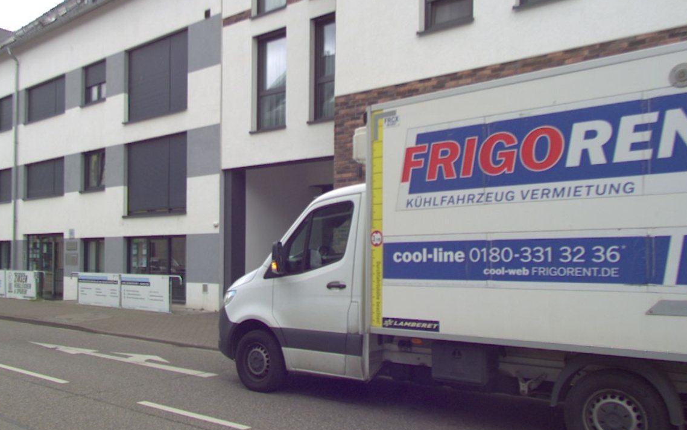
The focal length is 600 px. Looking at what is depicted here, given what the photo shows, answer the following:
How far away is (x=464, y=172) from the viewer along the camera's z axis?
530 centimetres

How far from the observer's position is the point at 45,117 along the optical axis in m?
20.9

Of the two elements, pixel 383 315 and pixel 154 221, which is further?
pixel 154 221

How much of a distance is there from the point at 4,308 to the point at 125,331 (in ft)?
22.8

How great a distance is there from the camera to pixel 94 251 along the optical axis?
18849 millimetres

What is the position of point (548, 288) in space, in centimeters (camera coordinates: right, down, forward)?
(157, 56, 485)

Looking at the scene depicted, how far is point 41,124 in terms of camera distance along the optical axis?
20.6m

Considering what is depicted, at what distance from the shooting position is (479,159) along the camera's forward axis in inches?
206

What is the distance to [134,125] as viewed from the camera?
17371mm

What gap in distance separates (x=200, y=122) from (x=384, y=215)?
36.1 feet

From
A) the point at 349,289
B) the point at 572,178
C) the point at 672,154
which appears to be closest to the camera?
the point at 672,154

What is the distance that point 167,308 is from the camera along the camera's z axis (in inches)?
567

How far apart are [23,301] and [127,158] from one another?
5703mm

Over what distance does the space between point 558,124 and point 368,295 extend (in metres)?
2.17

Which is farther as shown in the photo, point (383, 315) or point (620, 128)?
point (383, 315)

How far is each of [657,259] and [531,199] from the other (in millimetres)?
957

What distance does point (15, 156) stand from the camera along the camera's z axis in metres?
21.6

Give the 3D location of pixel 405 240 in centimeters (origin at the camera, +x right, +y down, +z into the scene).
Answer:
(55, 23, 559)

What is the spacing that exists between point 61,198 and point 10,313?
17.7 feet

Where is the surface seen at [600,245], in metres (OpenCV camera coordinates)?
(1.86, 0.23, 4.66)

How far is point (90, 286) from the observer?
16293mm

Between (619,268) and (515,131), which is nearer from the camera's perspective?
(619,268)

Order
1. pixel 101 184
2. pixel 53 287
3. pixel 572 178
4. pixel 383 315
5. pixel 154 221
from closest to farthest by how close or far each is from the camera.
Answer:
pixel 572 178 < pixel 383 315 < pixel 154 221 < pixel 101 184 < pixel 53 287
